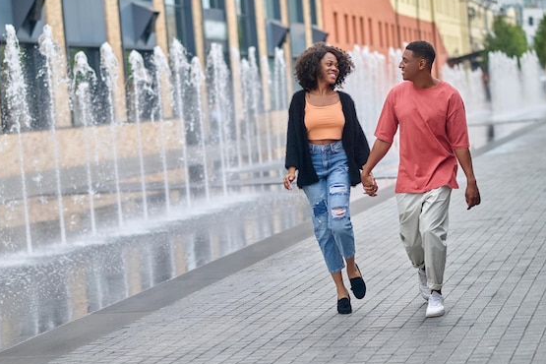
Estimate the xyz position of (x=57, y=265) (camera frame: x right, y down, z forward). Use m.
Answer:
(-2.06, 0.79, 14.86)

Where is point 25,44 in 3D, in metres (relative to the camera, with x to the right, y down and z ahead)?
(-6.26, -3.46, 39.31)

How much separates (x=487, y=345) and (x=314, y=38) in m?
62.2

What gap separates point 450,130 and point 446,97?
201 millimetres

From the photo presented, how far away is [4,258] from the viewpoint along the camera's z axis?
16095mm

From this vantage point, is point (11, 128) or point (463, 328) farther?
point (11, 128)

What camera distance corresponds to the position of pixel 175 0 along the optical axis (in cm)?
5168

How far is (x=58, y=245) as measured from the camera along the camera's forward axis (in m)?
17.2

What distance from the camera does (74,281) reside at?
13125mm

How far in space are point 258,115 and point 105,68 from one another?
15.5 metres

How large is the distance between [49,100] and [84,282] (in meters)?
27.7

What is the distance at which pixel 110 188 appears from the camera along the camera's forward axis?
95.8ft

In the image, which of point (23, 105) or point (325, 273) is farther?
point (23, 105)

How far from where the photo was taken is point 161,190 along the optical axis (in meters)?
26.8

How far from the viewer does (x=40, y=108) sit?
40.6 m

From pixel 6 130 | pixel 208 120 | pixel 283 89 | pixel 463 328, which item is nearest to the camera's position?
pixel 463 328

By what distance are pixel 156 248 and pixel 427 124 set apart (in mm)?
6754

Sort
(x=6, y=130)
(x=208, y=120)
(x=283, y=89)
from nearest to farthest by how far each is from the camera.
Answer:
(x=6, y=130) < (x=208, y=120) < (x=283, y=89)

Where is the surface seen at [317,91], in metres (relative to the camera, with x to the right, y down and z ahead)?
(0.29, -0.58, 10.09)

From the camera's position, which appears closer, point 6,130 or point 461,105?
point 461,105

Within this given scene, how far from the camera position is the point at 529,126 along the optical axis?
4633cm

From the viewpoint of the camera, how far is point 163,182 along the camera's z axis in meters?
29.6

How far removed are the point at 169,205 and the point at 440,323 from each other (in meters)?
13.9
